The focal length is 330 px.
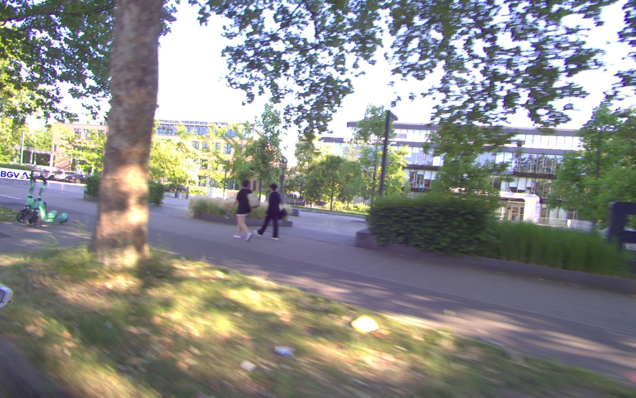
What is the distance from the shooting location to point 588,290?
6723mm

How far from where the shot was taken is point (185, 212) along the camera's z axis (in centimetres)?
1630

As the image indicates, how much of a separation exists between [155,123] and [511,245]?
8024 millimetres

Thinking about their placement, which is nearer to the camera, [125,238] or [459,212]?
[125,238]

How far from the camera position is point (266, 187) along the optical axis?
70.6 ft

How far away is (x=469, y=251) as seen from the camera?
798cm

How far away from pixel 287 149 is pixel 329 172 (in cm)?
1080

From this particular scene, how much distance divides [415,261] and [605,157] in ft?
51.8

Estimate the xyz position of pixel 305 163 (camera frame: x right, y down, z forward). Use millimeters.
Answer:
(-1635, -5126, 38959)

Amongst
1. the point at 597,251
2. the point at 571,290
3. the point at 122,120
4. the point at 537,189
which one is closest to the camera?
the point at 122,120

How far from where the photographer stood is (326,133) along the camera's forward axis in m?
10.5

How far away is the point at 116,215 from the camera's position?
4.20 m

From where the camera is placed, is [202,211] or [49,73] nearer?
[49,73]

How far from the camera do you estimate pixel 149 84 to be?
4299mm

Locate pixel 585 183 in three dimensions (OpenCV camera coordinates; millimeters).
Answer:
(12924, -1162, 15904)

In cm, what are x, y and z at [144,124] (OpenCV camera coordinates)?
(-231, -106, 430)

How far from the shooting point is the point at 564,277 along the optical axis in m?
7.10

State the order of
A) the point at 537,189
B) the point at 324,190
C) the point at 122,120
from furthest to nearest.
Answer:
the point at 537,189 → the point at 324,190 → the point at 122,120

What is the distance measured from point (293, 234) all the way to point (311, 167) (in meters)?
21.9

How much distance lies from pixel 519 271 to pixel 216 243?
7.23 metres

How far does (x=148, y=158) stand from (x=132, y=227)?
912mm

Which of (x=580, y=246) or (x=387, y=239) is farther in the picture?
(x=387, y=239)

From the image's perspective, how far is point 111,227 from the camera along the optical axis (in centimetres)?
417
